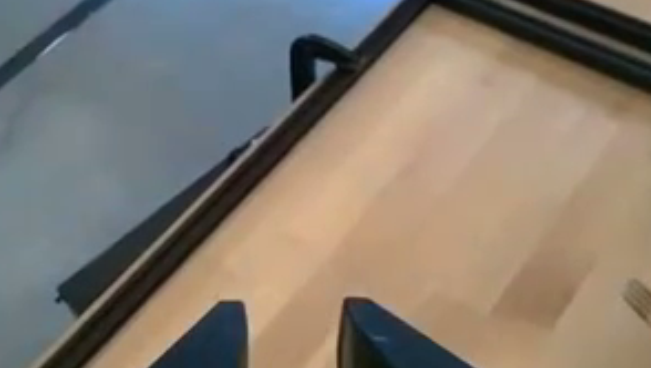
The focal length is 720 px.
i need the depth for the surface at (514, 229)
68.5 centimetres

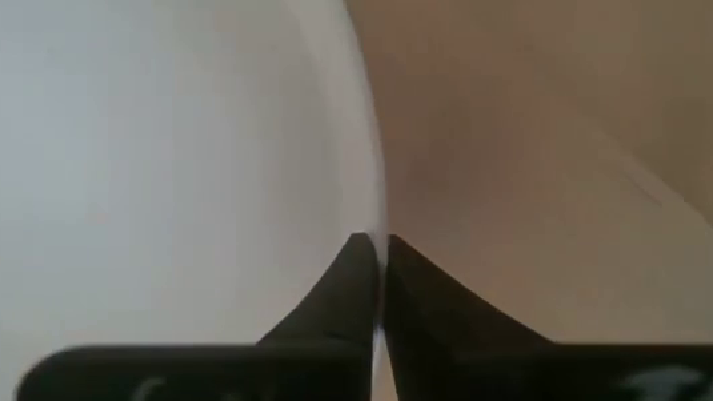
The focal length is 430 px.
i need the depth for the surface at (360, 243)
10.0 centimetres

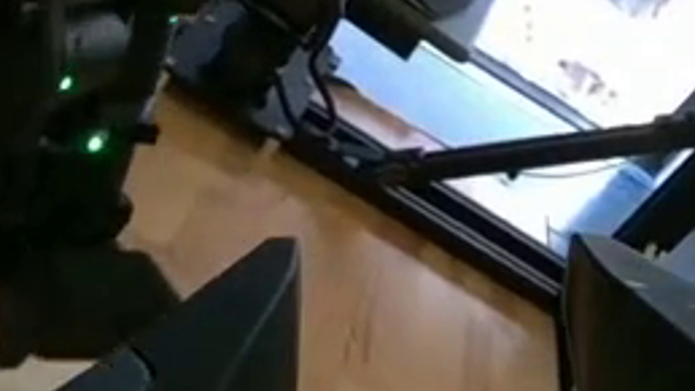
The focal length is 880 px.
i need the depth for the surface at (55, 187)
35.9 centimetres

